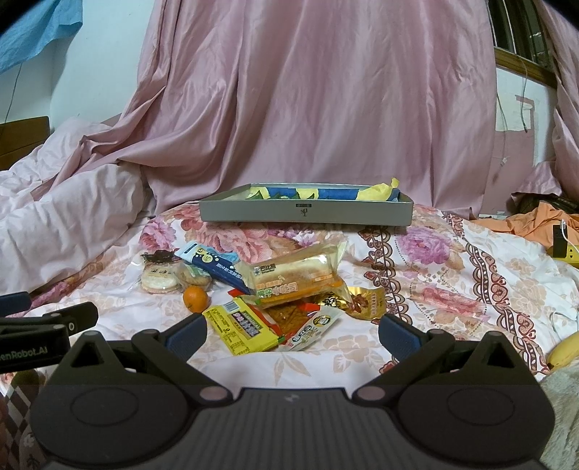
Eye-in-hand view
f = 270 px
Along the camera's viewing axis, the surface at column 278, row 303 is 0.318m out.
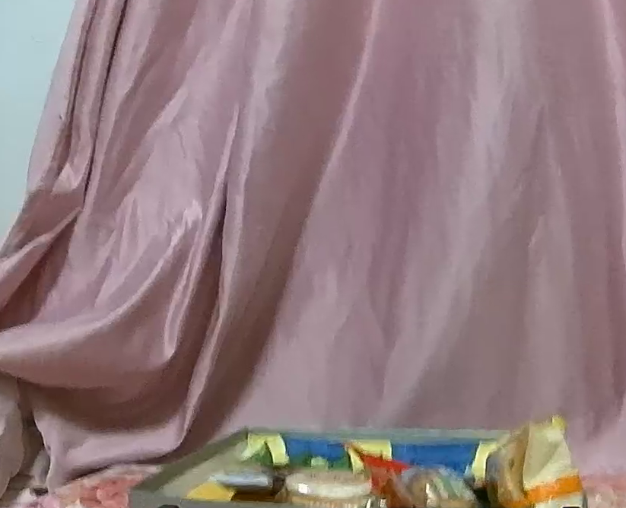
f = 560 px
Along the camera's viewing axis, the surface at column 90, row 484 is 0.510m out.
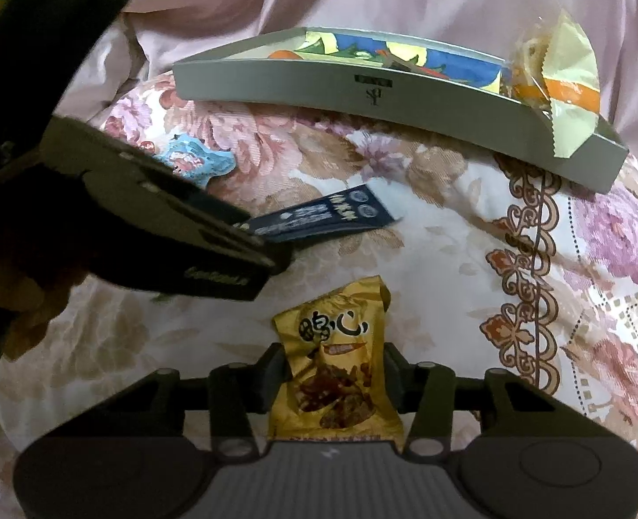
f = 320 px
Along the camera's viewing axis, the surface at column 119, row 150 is 0.132m out.
